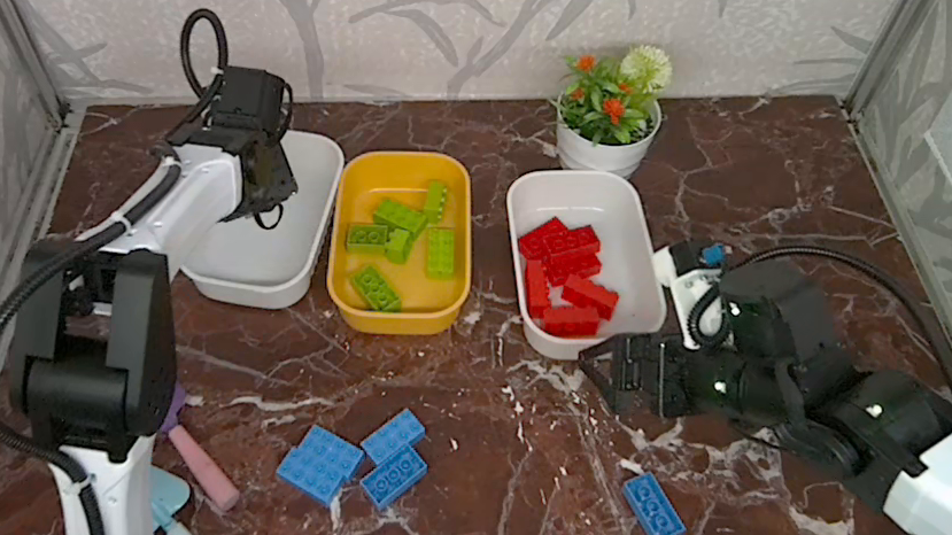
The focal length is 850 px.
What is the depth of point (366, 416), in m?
0.93
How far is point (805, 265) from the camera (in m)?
1.06
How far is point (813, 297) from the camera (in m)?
0.58
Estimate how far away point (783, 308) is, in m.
0.58
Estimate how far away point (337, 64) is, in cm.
122.4
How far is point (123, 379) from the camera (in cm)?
55.4
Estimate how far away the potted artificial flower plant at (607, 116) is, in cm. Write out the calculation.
Edge pixels: (595, 172), (619, 61)
Real span ≈ 14.3 cm
Span in the image = √((619 − 595)² + (172 − 61)²) = 114 px
Depth = focal length × real span ÷ span in the image = 850 × 14.3 ÷ 114 = 106.6 cm
